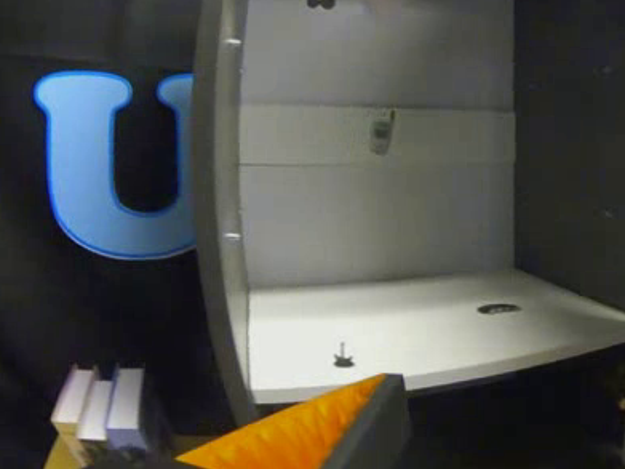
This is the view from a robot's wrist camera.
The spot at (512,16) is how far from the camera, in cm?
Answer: 59.0 cm.
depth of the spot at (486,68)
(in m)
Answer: 0.605 m.
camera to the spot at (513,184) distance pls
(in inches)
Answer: 25.1 in.
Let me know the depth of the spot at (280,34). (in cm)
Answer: 58.5 cm.
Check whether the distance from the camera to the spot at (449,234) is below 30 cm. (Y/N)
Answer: N.
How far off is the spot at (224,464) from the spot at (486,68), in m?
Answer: 0.633 m.
